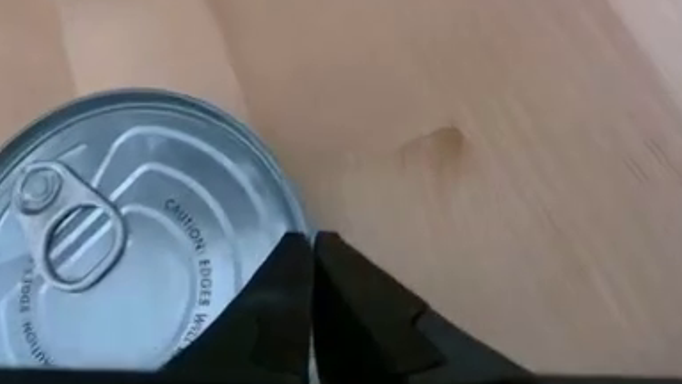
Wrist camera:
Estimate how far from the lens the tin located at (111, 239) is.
Approximately 10.7 centimeters.
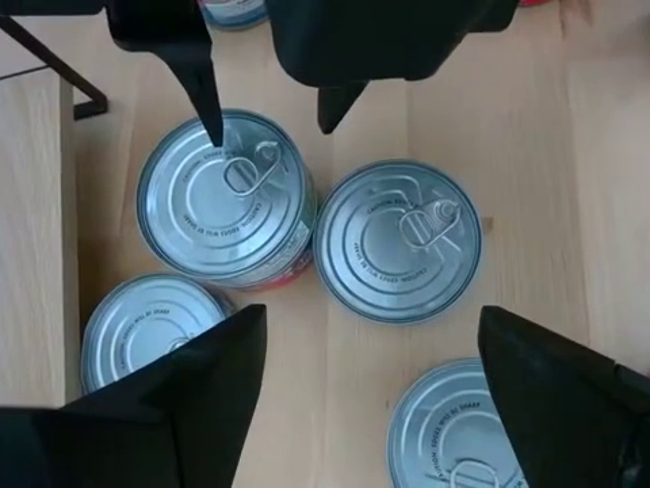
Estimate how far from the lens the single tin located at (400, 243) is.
Approximately 22.5 centimeters.
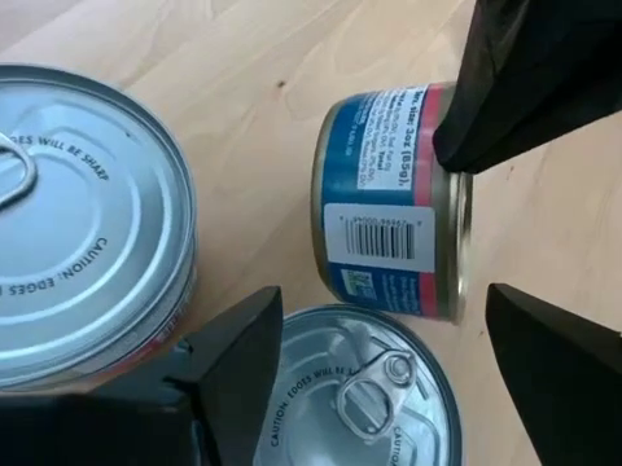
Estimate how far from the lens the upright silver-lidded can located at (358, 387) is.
Approximately 14.4 centimeters.
